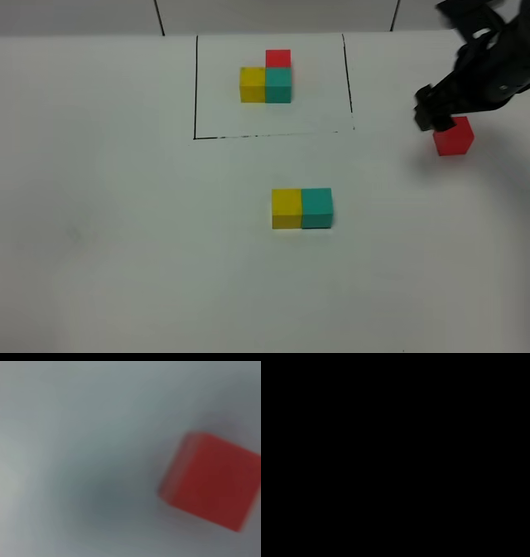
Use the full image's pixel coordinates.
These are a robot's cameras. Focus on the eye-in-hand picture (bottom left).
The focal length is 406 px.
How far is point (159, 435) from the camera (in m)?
0.25
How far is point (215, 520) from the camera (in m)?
0.21
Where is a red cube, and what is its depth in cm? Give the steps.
Pixel: (214, 480)
Edges: (198, 516), (230, 442)
Apparent size = sqrt((230 - 198)^2 + (516 - 442)^2) = 81 px
True size: about 4.2 cm
Distance = focal length * true size / apparent size = 406 * 4.2 / 81 = 21.1 cm
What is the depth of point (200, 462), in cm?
21.0
